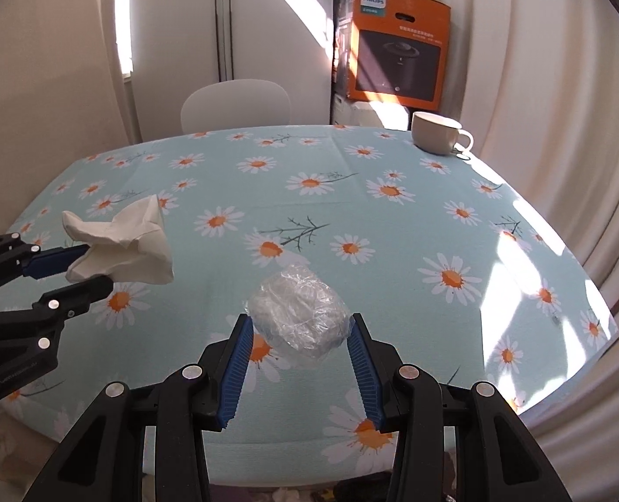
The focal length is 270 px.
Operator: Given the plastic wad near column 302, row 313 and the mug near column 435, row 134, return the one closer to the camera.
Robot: plastic wad
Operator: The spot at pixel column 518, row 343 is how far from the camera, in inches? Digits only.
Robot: 6.8
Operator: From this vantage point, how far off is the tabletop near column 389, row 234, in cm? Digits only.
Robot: 27.3
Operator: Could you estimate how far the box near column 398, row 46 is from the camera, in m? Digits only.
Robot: 0.795
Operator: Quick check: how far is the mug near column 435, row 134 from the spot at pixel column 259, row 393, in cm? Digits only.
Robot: 50.4
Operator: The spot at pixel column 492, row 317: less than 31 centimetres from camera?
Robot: yes
